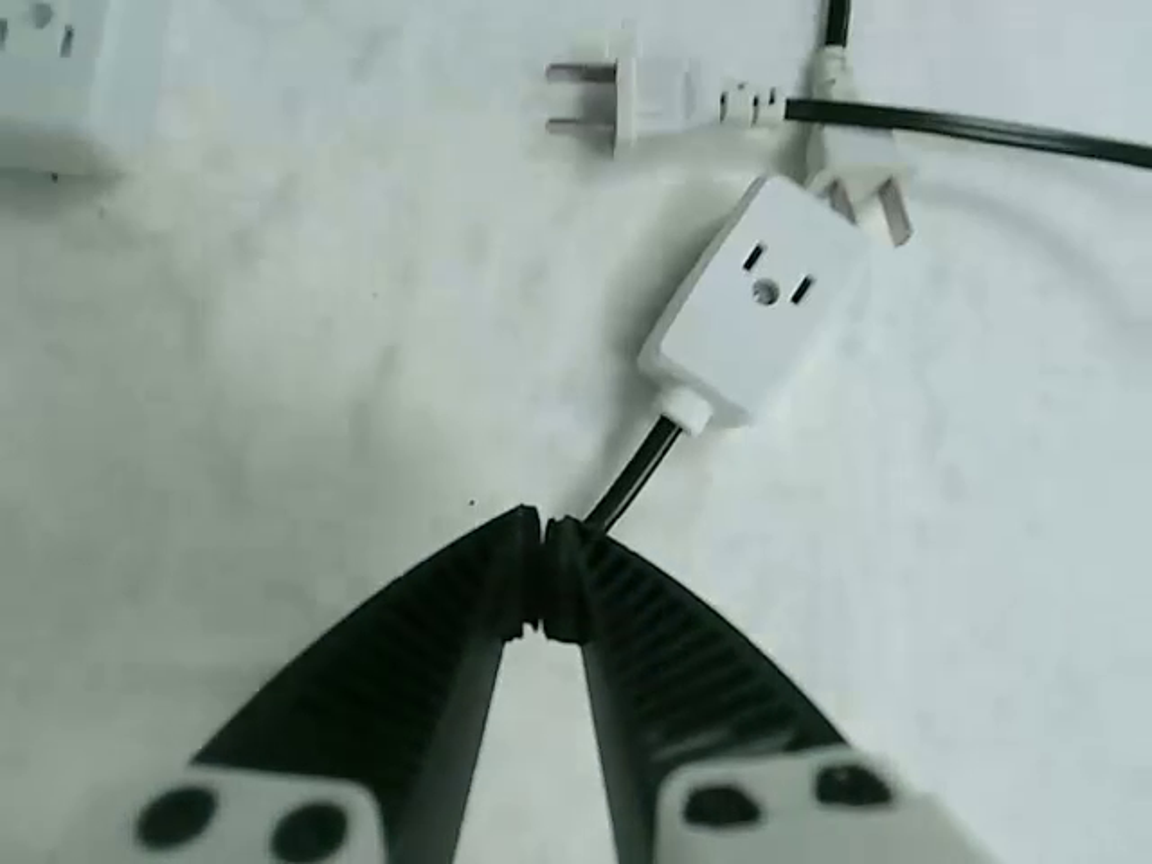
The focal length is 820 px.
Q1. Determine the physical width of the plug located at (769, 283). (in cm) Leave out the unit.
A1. 2.9

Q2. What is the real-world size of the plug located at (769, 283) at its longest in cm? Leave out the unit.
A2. 5.6

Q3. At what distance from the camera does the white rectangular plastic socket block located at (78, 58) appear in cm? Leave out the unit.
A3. 16.1

